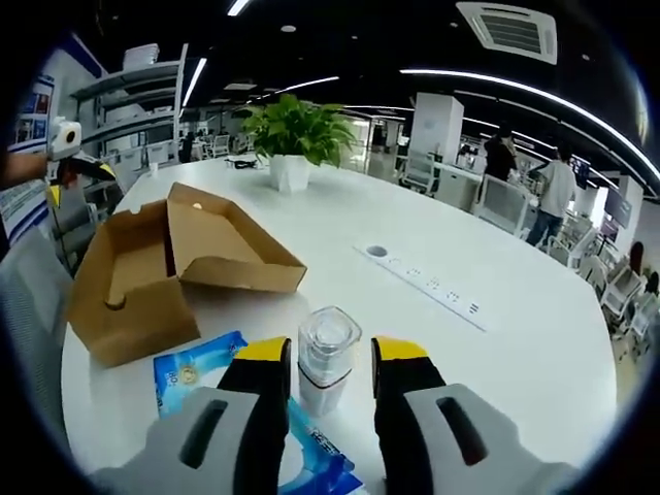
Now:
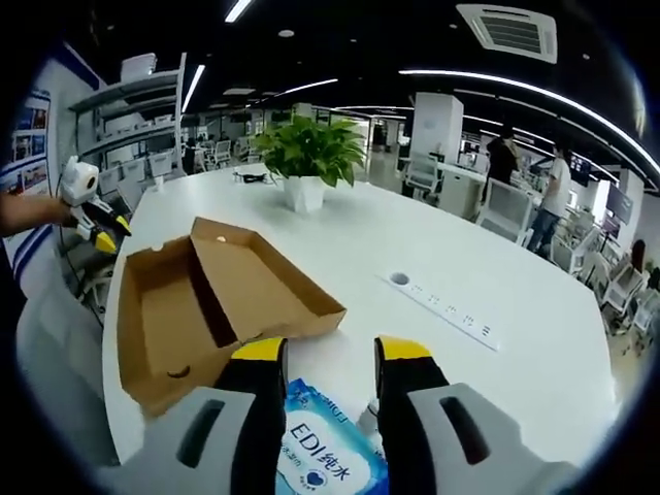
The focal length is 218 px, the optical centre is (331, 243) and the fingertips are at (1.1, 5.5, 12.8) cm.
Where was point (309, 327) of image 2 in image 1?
[261, 280]
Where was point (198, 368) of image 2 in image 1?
[135, 300]
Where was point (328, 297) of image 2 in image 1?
[291, 258]
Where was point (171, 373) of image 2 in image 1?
[109, 304]
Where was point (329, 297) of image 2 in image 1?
[292, 258]
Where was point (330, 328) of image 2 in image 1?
[289, 288]
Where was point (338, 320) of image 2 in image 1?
[298, 280]
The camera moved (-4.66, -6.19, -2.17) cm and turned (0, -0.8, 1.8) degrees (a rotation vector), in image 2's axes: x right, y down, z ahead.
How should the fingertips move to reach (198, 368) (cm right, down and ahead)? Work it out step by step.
Same point in image 1: (135, 300)
Lens distortion: too large to triangulate
Depth by eye ≈ 15.7 cm
Right of the camera ≈ -13.0 cm
Down from the camera ≈ 12.2 cm
From the fingertips = (right, down, depth) − fingertips = (-13.0, 12.2, 15.7) − (1.1, 5.5, 12.8) = (-14.1, 6.7, 2.9) cm
Would closing now pinch that exact spot? no
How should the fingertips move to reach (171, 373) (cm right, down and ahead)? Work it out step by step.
Same point in image 1: (109, 304)
Lens distortion: too large to triangulate
Depth by eye ≈ 14.1 cm
Right of the camera ≈ -15.7 cm
Down from the camera ≈ 12.8 cm
From the fingertips = (right, down, depth) − fingertips = (-15.7, 12.8, 14.1) − (1.1, 5.5, 12.8) = (-16.8, 7.3, 1.3) cm
Would closing now pinch that exact spot? no
